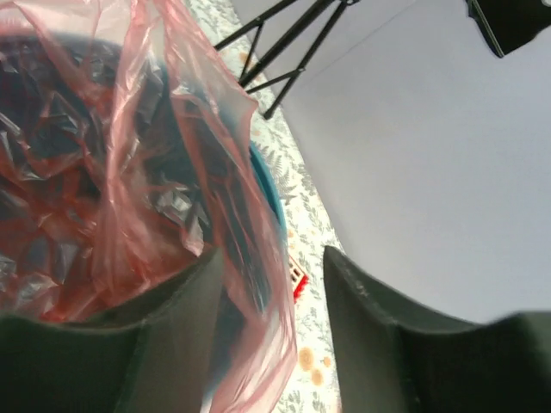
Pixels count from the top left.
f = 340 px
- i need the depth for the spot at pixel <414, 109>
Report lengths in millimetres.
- ~627 mm
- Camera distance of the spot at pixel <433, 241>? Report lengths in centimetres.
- ~66.4 cm
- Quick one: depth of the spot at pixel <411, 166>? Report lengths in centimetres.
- ~65.5 cm
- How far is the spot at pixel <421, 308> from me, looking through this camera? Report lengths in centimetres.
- ~8.3 cm
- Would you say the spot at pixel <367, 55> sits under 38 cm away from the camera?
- nope
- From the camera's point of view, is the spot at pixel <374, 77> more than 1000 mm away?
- nope
